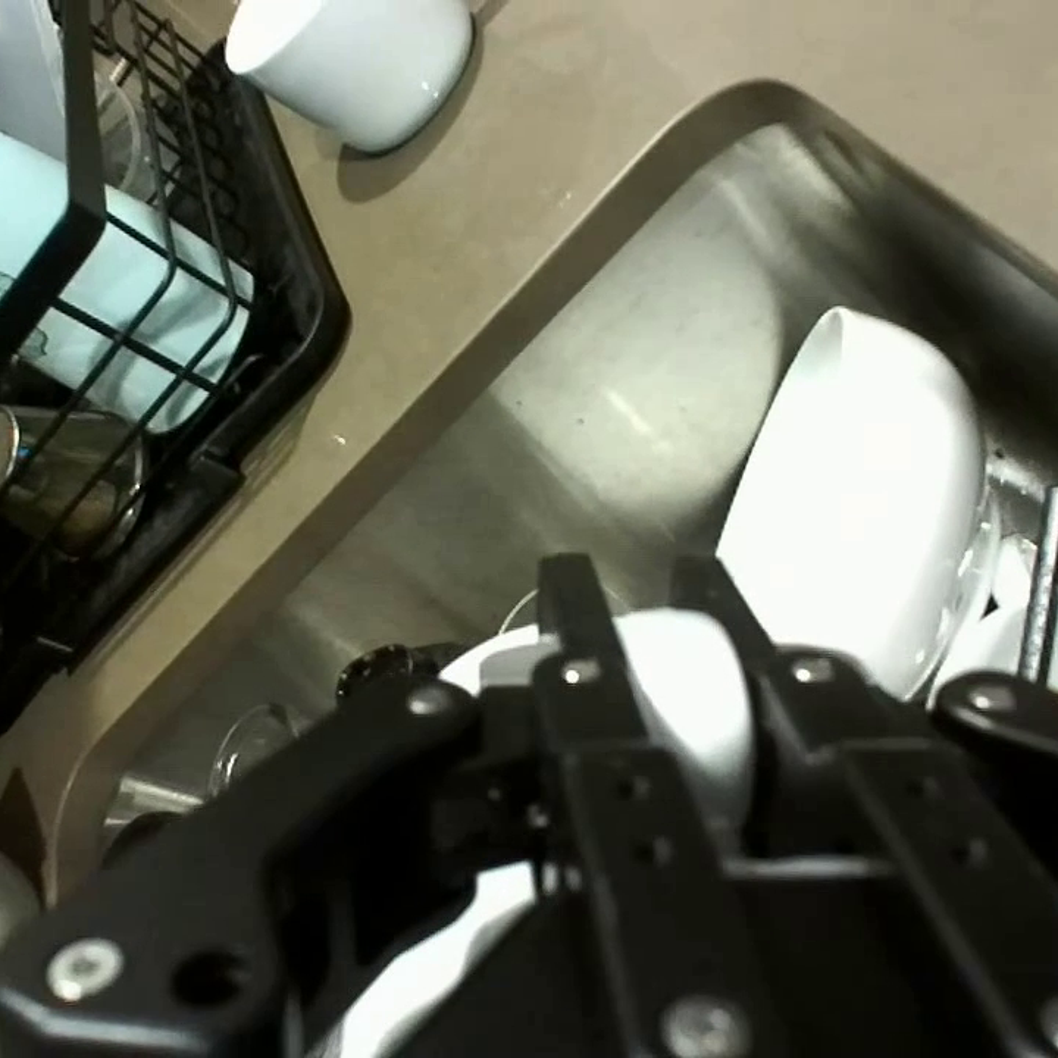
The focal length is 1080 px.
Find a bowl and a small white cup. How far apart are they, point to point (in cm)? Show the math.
Bowl: at (861, 531), depth ≈ 30.2 cm
Small white cup: at (359, 60), depth ≈ 42.7 cm
Offset across the image ≈ 24.0 cm
Depth offset = 42.7 - 30.2 = 12.5 cm
Total distance = √(offset across the image² + depth offset²) = √(24.0² + 12.5²) = 27.1 cm
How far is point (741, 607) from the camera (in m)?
0.15
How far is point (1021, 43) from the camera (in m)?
0.26
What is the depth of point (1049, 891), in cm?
8.4
